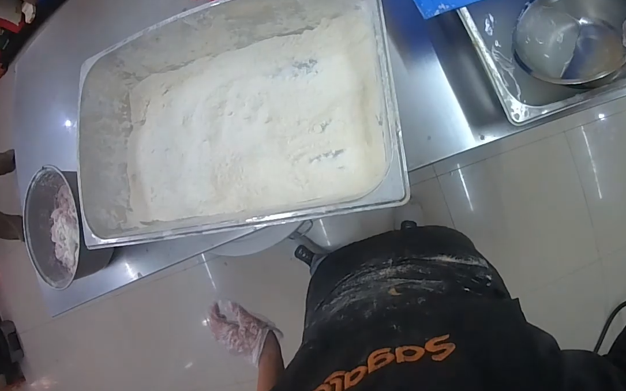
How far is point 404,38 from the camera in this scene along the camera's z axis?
20.96 inches

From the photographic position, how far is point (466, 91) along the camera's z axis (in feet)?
1.733

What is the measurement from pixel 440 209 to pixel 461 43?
92.0 cm

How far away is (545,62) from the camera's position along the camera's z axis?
0.431 meters

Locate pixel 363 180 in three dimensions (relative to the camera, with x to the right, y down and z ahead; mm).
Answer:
(76, -23, 537)

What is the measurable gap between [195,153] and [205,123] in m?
0.054

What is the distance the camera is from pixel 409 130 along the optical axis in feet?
1.770

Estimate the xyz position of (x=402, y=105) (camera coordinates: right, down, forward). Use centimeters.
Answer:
(13.8, -14.5, 54.2)

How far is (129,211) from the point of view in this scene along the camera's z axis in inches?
24.87

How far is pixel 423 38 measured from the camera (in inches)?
20.62

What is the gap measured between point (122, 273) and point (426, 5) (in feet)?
2.439

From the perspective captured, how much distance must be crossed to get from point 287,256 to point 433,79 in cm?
109.5

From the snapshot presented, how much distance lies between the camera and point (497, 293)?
16.19 inches

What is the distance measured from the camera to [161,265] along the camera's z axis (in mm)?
655

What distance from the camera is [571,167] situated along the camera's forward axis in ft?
4.054

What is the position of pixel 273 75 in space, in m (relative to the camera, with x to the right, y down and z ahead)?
(-0.075, -0.201, 0.582)

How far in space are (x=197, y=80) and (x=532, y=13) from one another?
59.0cm
